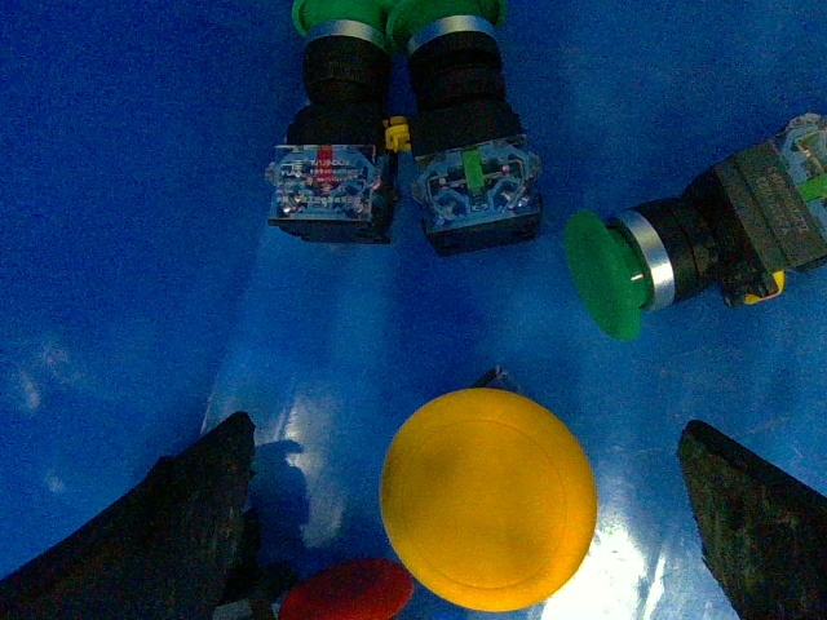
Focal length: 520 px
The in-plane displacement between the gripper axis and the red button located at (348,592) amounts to 2.7 cm left and 6.7 cm down.
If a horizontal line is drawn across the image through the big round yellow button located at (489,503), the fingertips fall above it.
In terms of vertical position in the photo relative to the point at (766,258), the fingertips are further down.
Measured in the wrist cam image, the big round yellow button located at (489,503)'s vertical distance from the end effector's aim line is 0.2 cm down.
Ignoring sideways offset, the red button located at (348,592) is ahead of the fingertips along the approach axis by 0.6 cm.
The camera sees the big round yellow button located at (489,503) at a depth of 8.8 cm.
